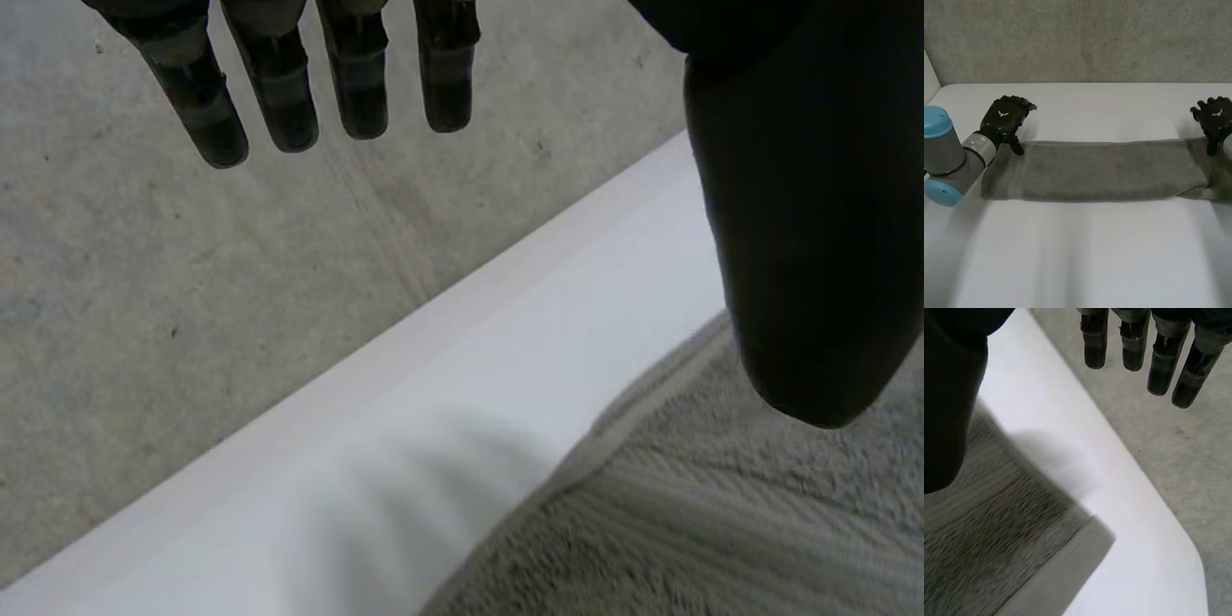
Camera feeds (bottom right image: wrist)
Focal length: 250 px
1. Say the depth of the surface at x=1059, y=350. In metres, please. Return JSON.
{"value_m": 0.548}
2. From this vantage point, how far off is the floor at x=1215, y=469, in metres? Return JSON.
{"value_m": 0.478}
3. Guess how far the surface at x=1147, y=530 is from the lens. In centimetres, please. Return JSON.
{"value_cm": 36.7}
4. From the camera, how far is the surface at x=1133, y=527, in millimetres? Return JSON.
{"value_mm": 337}
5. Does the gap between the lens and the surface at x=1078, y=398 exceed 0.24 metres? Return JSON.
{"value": true}
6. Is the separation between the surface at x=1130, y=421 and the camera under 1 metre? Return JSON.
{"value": true}
